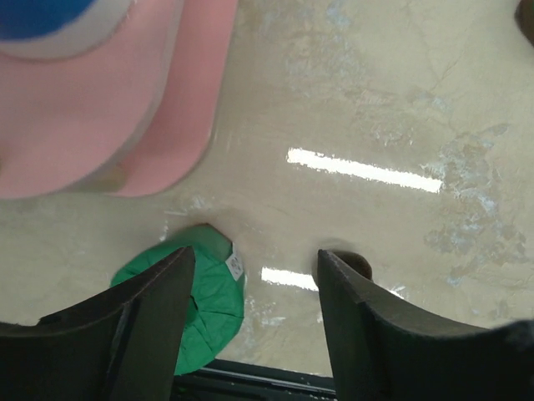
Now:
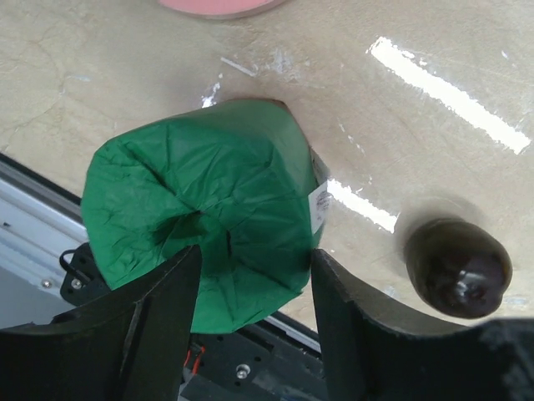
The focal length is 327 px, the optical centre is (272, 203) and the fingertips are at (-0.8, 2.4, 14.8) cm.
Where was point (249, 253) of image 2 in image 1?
[207, 303]
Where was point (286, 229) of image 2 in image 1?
[221, 282]
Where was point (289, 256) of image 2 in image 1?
[228, 296]
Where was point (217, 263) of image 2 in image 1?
[191, 316]
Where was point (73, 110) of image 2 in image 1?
[76, 275]
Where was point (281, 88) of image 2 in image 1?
[203, 216]
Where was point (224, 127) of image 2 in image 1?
[174, 244]
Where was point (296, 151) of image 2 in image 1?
[217, 245]
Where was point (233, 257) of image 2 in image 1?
[199, 309]
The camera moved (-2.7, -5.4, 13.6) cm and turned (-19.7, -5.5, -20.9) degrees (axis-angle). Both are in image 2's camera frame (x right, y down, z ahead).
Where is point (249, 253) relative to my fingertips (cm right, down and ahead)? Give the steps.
In image 1: (207, 303)
Lens distortion: small
Without the rotation = (207, 303) rotated by (19.7, 5.5, 20.9) degrees = (230, 167)
Parallax in y = 167 - 253 = -86 px
Pixels from centre = 167 - 203 = -36 px
Depth = (focal length * move down - pixels from centre * move ahead) / parallax = (327 * (-5.4) - (-36) * 13.6) / (-86) = (-1765.8 - (-489.6)) / (-86) = -1276.2 / (-86) = 14.8 cm
Right of the camera = (x - centre x) * depth / focal length = (249 - 272) * 14.8 / 327 = -1.0 cm
Down from the camera = (y - centre y) * depth / focal length = (253 - 203) * 14.8 / 327 = 2.3 cm
From the fingertips = (right, down, depth) - fingertips = (-1.0, 2.3, 14.8) - (-0.8, 2.4, 14.8) = (-0.2, -0.1, 0.0) cm
Between the fingers? yes
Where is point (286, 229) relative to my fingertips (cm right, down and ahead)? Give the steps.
In image 1: (221, 282)
Lens distortion: small
Without the rotation = (221, 282) rotated by (19.7, 5.5, 20.9) degrees = (249, 153)
Parallax in y = 153 - 229 = -76 px
Pixels from centre = 153 - 203 = -50 px
Depth = (focal length * move down - pixels from centre * move ahead) / parallax = (327 * (-5.4) - (-50) * 13.6) / (-76) = (-1765.8 - (-680)) / (-76) = -1085.8 / (-76) = 14.3 cm
Right of the camera = (x - centre x) * depth / focal length = (286 - 272) * 14.3 / 327 = 0.6 cm
Down from the camera = (y - centre y) * depth / focal length = (229 - 203) * 14.3 / 327 = 1.1 cm
From the fingertips = (right, down, depth) - fingertips = (0.6, 1.1, 14.3) - (-0.8, 2.4, 14.8) = (1.4, -1.3, -0.5) cm
Between the fingers? maybe
